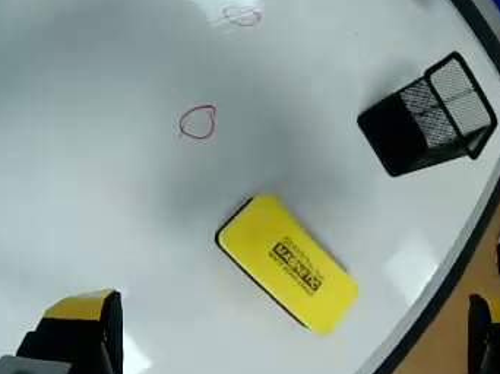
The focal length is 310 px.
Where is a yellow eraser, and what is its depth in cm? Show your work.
Position in the image: (263, 238)
Edges: (264, 290), (313, 241)
Size in pixels = sqrt((313 - 264)^2 + (290 - 241)^2) = 69 px
Real size: about 4.9 cm
Distance from the camera = focal length * real size / size in pixels = 310 * 4.9 / 69 = 22.0 cm
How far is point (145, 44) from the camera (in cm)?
22.1
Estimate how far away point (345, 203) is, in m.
0.27
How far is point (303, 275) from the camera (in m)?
0.21
